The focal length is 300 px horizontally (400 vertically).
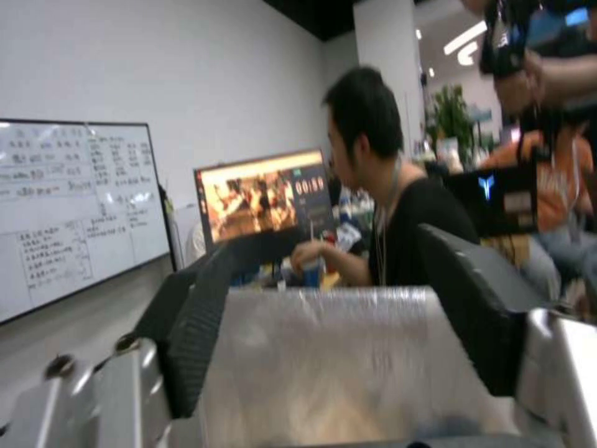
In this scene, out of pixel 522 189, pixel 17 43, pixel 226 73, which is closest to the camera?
pixel 522 189

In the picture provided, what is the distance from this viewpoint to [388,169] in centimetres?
87.0

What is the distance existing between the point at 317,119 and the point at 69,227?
14.193ft

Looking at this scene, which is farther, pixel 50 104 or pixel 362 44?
pixel 362 44

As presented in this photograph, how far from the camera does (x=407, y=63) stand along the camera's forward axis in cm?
513.0

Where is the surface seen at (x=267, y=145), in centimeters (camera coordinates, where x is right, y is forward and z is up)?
(-40.5, 414.5, 83.5)

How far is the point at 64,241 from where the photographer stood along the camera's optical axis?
193.5 centimetres

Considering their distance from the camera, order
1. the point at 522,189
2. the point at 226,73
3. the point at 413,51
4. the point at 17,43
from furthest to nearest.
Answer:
the point at 413,51
the point at 226,73
the point at 17,43
the point at 522,189

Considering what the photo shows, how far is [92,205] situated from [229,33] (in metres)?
2.27

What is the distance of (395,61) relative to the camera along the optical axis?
521.4 centimetres

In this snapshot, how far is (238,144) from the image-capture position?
3630 mm

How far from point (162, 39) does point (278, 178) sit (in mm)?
2169

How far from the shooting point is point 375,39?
5.33m

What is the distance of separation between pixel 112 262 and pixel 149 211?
43.4 cm

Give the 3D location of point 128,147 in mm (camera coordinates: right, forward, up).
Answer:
(-1321, 2345, 465)

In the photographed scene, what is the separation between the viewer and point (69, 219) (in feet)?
6.43

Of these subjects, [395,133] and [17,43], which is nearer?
[395,133]

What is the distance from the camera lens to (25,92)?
6.153 feet

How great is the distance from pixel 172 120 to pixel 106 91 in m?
0.60

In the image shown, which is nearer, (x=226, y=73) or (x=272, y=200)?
(x=272, y=200)

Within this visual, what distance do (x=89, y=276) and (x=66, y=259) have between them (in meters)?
0.17

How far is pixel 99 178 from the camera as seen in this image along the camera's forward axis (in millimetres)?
2140

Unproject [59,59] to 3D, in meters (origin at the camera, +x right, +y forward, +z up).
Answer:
(-1.630, 2.044, 0.859)
